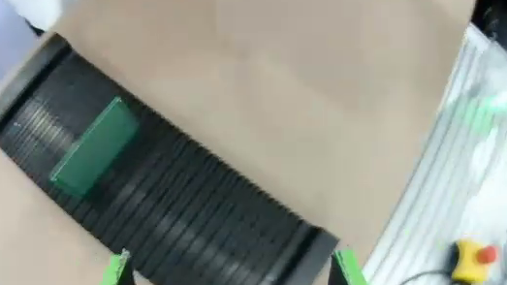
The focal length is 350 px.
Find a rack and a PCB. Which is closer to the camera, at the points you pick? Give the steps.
Rack: at (197, 216), depth ≈ 43.0 cm
PCB: at (94, 147), depth ≈ 38.8 cm
Comparison: 38.8 < 43.0
Closer: PCB
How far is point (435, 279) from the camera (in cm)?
60.9
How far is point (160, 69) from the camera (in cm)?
50.0
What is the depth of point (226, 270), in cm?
41.5
